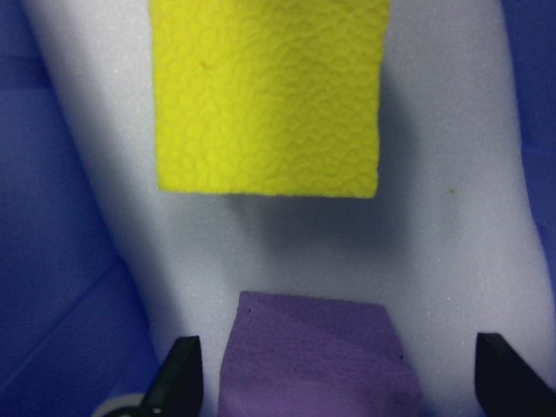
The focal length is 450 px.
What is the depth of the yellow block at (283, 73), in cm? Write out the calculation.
Actual span: about 5.8 cm
Opposite edges: (153, 69), (379, 76)
Span in pixels = sqrt((379 - 153)^2 + (76 - 69)^2) = 226 px
Depth = focal length * actual span / span in pixels = 450 * 5.8 / 226 = 11.5 cm
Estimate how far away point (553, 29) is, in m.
0.146
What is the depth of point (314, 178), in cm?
11.9
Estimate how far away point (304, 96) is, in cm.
11.6
